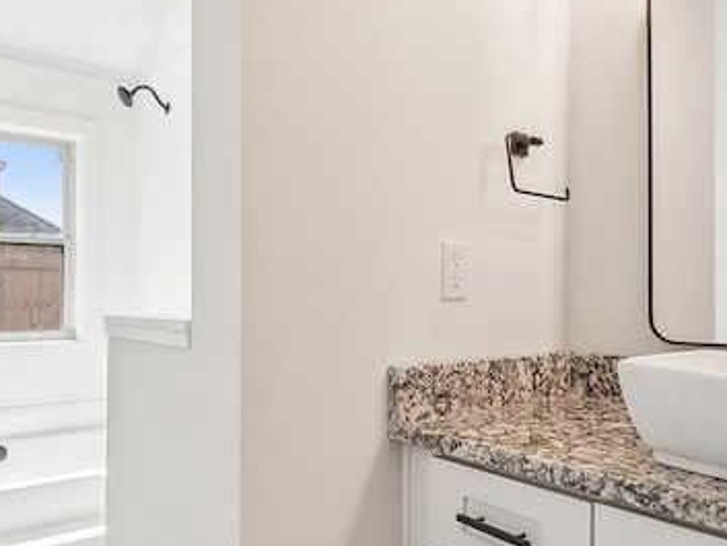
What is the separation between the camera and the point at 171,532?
119 cm

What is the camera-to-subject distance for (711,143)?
1.35 meters

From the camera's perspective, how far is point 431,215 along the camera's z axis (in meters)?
1.23

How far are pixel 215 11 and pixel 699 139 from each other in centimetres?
98

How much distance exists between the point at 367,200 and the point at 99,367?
2.64m

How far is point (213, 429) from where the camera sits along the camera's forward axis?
1.04m

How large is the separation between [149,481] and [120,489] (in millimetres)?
202

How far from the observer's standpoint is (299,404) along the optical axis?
1.03m

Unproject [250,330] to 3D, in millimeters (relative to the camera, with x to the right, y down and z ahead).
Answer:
(-174, 88, 977)

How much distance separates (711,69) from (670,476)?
884mm

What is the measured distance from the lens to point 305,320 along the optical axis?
1040 mm

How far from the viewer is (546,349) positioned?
1.50 m

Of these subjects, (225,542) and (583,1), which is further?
(583,1)

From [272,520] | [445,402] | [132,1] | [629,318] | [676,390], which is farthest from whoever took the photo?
[132,1]

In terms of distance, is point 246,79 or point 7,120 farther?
point 7,120

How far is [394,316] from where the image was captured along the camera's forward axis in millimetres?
1166

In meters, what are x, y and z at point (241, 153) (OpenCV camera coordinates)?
(-0.19, -0.18, 0.97)

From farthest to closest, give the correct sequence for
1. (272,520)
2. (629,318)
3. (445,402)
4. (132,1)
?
(132,1), (629,318), (445,402), (272,520)

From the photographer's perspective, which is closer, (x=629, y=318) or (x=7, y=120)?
(x=629, y=318)

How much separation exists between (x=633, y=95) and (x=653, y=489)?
0.95m

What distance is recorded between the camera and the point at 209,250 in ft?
3.41

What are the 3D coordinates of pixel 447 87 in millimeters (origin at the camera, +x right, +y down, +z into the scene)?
(159, -354, 1261)

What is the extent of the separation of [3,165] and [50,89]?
1.49 feet
